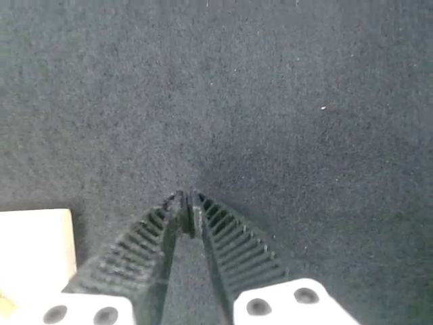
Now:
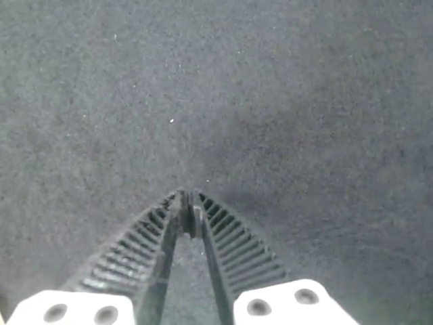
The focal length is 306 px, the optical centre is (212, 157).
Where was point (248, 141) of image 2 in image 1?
[390, 156]
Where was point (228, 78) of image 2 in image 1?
[394, 88]
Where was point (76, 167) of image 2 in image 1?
[207, 119]
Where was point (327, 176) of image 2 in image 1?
out of view
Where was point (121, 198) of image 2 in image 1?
[243, 166]
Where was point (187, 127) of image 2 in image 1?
[335, 120]
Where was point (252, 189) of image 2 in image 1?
[376, 204]
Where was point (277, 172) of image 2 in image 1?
[405, 196]
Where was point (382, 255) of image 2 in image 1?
out of view
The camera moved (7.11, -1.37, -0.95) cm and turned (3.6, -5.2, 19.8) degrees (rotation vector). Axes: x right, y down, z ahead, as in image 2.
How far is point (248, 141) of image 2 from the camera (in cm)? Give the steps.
Same point in image 1: (390, 156)
Lens distortion: small
Corrected for the turn = (390, 156) rotated by (-3.6, 5.2, -19.8) degrees = (419, 107)
Shift in x = 419 - 248 = 171 px
Pixels from centre = 419 - 212 = 207 px
Depth = (focal length * move right - pixels from centre * move ahead) / shift = (306 * 7.11 - 207 * (-0.95)) / 171 = (2175.66 - (-196.65)) / 171 = 2372.31 / 171 = 13.9 cm
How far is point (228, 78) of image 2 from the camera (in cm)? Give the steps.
Same point in image 1: (394, 88)
Lens distortion: small
Corrected for the turn = (394, 88) rotated by (-3.6, 5.2, -19.8) degrees = (396, 40)
Shift in x = 396 - 228 = 168 px
Pixels from centre = 396 - 212 = 184 px
Depth = (focal length * move right - pixels from centre * move ahead) / shift = (306 * 7.11 - 184 * (-0.95)) / 168 = (2175.66 - (-174.8)) / 168 = 2350.46 / 168 = 14.0 cm
